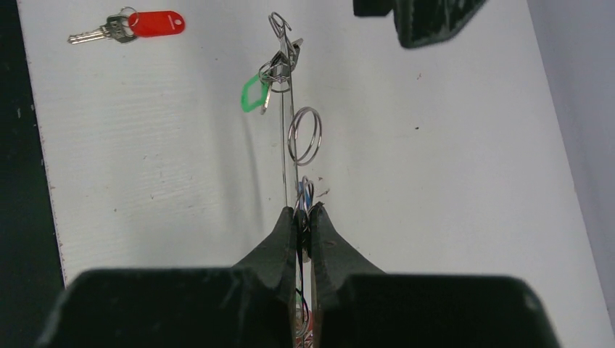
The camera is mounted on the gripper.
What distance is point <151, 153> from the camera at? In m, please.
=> Approximately 0.271 meters.
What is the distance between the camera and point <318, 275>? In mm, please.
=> Its depth is about 75 millimeters.
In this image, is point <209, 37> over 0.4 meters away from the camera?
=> No.
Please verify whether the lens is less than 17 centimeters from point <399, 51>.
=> No.
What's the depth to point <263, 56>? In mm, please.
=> I'd say 326 millimeters.
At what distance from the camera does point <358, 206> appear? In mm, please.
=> About 347 millimeters from the camera.
